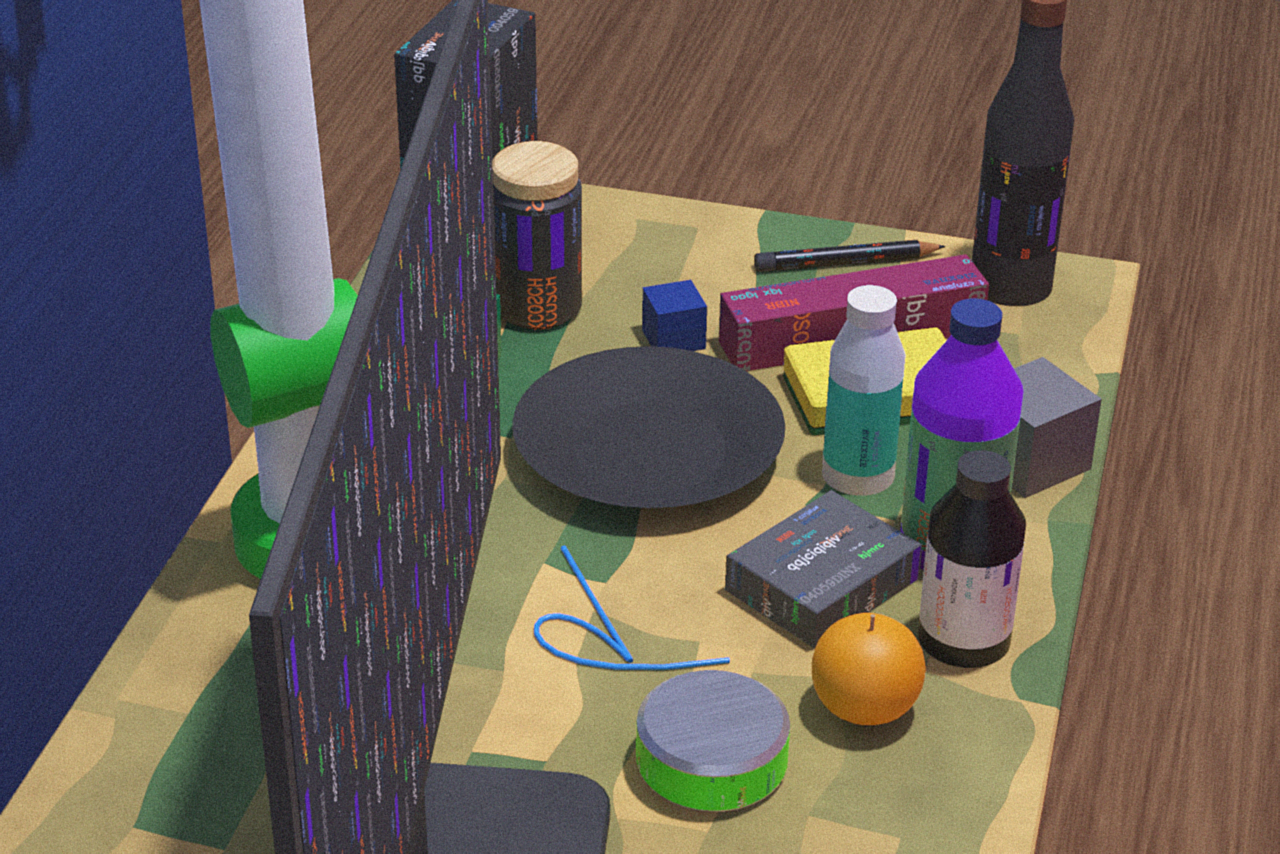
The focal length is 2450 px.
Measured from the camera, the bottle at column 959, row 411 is 1.44 metres away.
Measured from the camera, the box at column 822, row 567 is 1.47 metres away.
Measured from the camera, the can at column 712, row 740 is 1.34 metres away.
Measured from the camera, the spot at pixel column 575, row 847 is 1.31 metres away.
